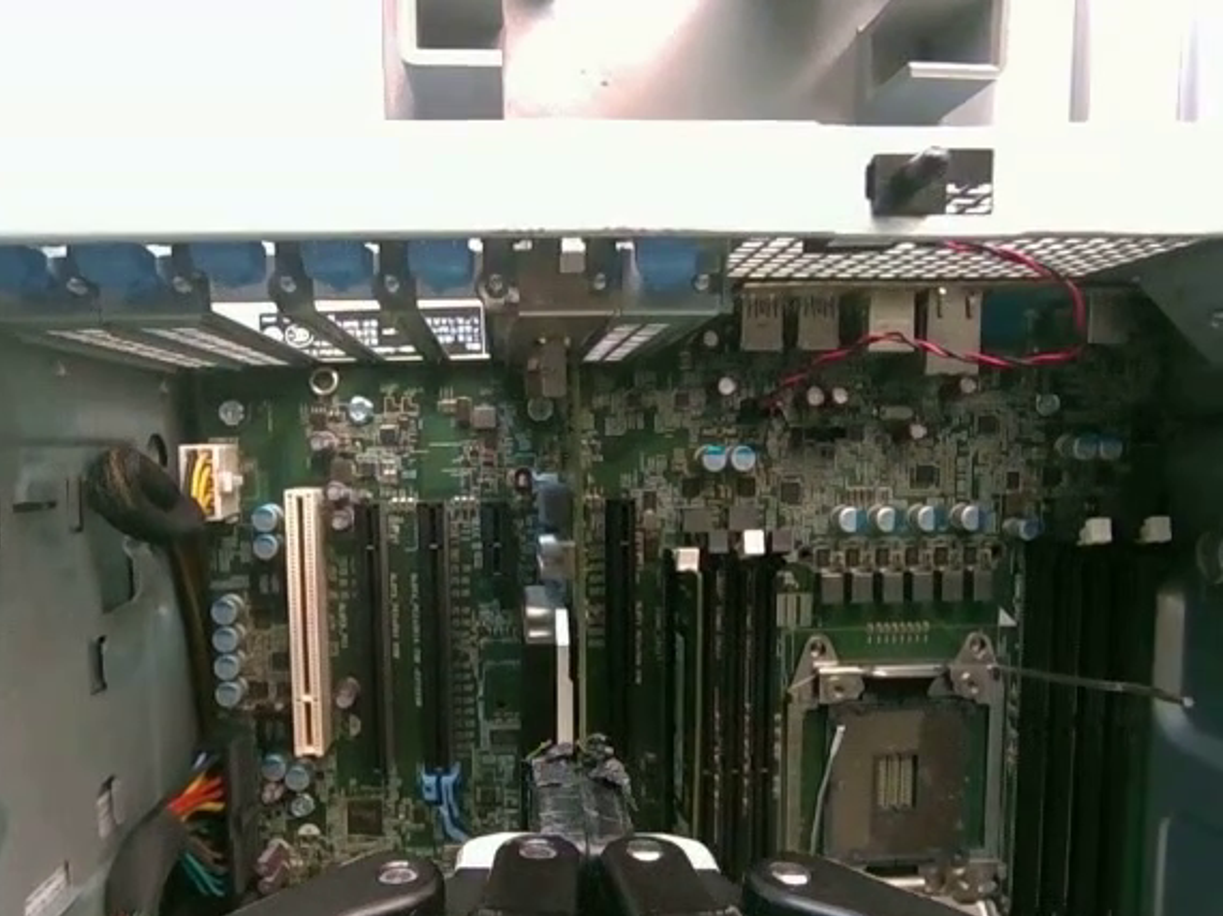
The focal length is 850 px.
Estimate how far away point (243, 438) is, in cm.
27.4
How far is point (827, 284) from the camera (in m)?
0.24
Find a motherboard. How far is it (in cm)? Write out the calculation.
Position in the image: (743, 580)
Edges: (210, 583), (1036, 612)
Apparent size = √((1036 − 210)² + (612 − 583)²) = 827 px
Actual size ≈ 27.9 cm
Depth = focal length × actual size / apparent size = 850 × 27.9 / 827 = 28.7 cm
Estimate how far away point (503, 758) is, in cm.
28.7
